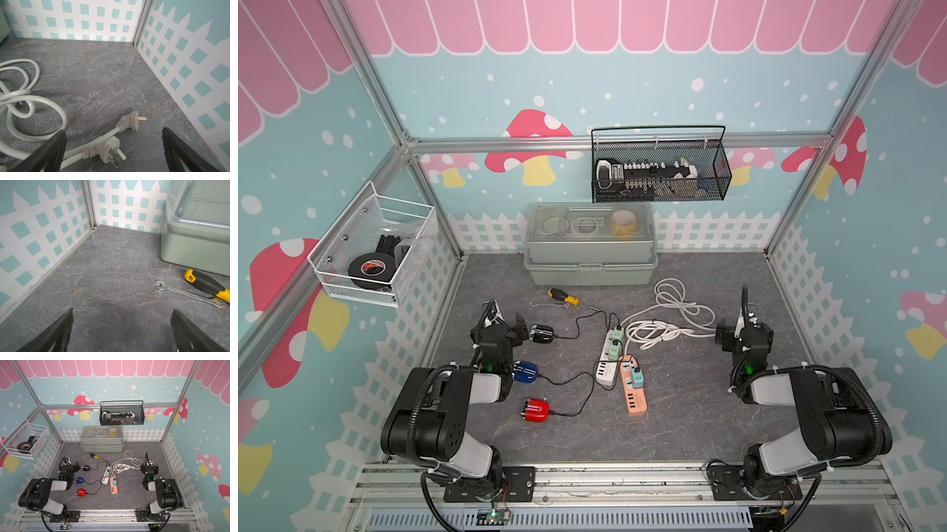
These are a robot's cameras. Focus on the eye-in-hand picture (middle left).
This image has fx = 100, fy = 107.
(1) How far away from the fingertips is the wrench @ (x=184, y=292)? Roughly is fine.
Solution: 17 cm
